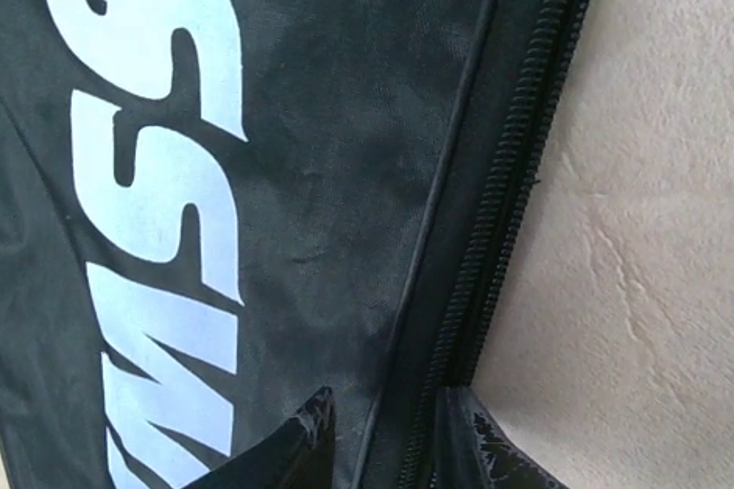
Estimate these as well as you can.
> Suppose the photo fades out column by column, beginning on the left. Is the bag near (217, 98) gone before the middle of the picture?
yes
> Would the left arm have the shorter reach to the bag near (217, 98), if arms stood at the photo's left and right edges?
yes
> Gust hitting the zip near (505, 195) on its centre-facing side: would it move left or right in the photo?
right
